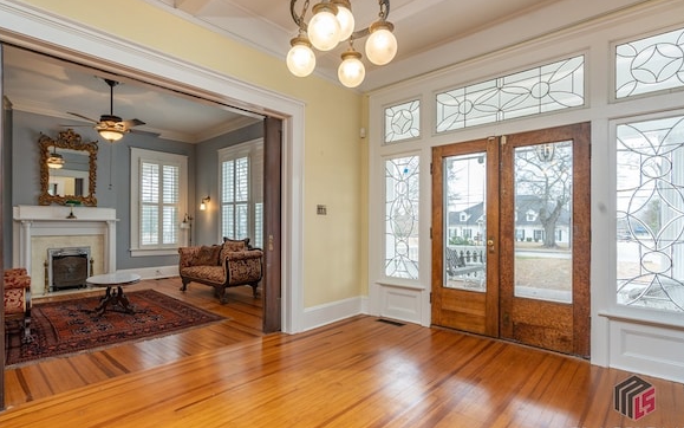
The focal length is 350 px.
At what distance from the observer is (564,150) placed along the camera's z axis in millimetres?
3392

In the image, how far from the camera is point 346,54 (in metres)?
2.16

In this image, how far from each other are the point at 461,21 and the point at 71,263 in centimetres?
732

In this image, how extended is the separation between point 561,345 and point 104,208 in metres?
7.65

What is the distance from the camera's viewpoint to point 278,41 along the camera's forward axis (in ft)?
12.3

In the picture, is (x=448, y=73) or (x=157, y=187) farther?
(x=157, y=187)

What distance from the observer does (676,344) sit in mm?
2820

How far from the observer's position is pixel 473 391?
8.60ft

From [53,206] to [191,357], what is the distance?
5.00 metres

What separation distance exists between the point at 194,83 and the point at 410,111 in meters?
2.59

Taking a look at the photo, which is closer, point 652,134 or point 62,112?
point 652,134

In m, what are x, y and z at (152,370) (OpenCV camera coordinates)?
(-1.59, 1.32, 2.93)

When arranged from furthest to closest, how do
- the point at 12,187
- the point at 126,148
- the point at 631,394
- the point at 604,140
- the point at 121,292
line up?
the point at 126,148, the point at 12,187, the point at 121,292, the point at 604,140, the point at 631,394

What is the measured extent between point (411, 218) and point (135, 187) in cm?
602

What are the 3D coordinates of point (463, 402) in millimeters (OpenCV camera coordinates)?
(838, 1301, 2461)

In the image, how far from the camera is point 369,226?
478cm

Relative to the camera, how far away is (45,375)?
9.13 feet

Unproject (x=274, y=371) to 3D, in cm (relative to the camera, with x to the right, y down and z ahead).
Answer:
(-56, 132, 293)

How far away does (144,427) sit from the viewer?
2.11m

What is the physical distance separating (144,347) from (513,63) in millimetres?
4715

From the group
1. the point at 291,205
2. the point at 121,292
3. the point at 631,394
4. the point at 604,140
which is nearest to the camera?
the point at 631,394

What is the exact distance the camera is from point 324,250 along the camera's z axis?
430 centimetres

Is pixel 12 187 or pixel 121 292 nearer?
pixel 121 292
